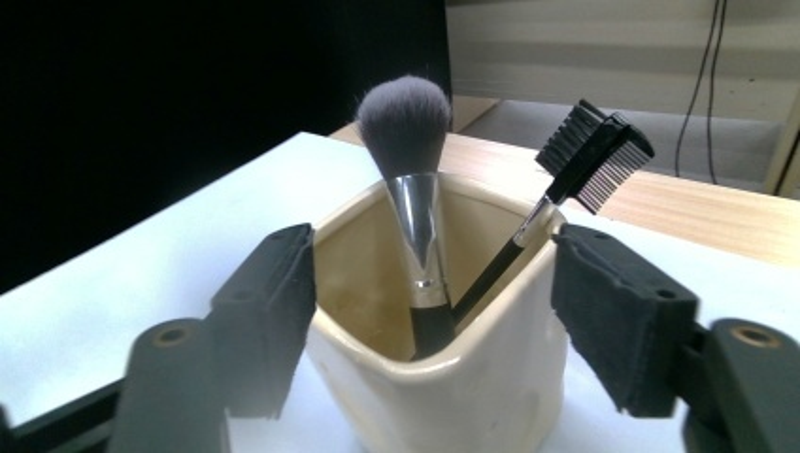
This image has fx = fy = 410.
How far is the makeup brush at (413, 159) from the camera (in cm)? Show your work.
Real span ≈ 8.7 cm
Endpoints: (394, 81), (450, 302)
Span in the image = √((450 − 394)² + (302 − 81)²) = 228 px
Distance from the camera = focal length × real span / span in the image = 410 × 8.7 / 228 = 15.6 cm
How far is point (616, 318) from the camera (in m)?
0.07
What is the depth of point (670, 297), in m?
0.07
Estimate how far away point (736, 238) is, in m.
0.27
